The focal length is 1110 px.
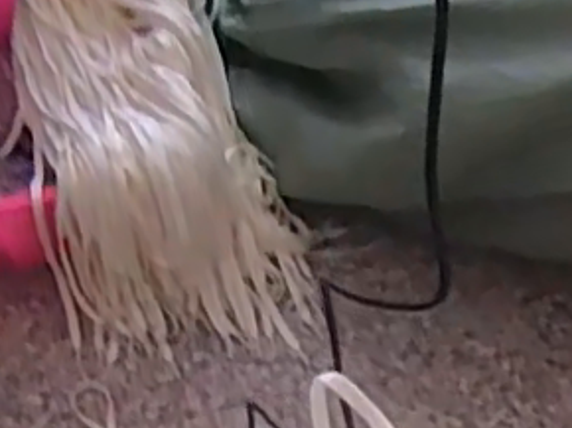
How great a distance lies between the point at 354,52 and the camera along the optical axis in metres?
0.891

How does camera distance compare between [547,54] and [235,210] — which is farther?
[235,210]

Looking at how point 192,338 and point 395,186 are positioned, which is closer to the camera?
point 395,186

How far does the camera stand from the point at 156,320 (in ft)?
3.158

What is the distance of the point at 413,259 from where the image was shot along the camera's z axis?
991 mm

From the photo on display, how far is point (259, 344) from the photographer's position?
0.953m

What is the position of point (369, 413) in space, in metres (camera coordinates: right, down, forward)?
(0.037, 0.088, 0.491)

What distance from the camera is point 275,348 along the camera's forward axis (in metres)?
0.951

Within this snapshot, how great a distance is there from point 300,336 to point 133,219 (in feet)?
0.589

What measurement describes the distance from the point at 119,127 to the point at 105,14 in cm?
18.0

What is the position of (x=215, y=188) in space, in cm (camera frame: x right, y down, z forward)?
(-6.0, -2.2, 95.4)

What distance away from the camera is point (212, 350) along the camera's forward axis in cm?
96.5

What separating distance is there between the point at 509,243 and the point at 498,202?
2.70 inches

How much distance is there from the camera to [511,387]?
92.3 centimetres

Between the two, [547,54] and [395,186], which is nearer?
[547,54]

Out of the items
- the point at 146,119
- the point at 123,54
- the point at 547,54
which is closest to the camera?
the point at 547,54

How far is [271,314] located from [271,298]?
1.7cm

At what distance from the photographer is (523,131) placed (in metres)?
0.806

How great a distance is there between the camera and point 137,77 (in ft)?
3.288

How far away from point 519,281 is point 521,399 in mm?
114

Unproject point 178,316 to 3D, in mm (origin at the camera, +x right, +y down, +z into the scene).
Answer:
(-94, 90, 966)

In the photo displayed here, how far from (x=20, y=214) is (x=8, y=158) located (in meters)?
0.130

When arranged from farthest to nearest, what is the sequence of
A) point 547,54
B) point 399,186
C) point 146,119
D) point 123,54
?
point 123,54, point 146,119, point 399,186, point 547,54
